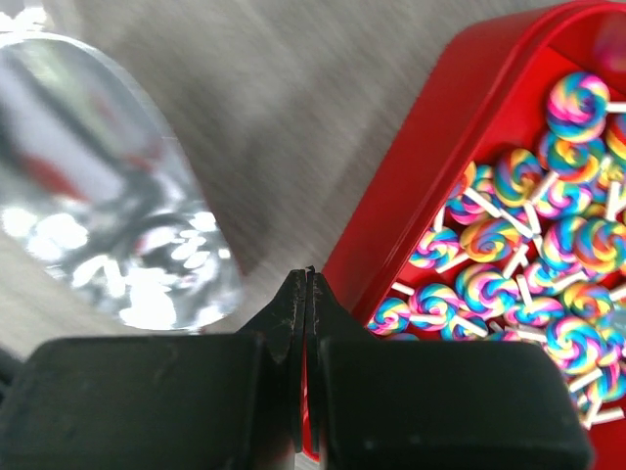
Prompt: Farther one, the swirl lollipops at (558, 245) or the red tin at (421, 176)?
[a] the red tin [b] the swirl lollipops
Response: b

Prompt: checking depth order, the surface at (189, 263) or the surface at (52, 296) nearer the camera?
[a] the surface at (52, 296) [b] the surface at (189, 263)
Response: b

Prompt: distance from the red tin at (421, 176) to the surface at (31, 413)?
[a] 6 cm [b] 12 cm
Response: b

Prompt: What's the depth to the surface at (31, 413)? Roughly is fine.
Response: 3 cm.

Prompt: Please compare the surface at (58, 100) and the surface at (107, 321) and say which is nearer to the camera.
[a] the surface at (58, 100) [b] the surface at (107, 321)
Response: a

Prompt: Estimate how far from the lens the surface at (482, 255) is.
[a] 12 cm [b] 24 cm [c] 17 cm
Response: c

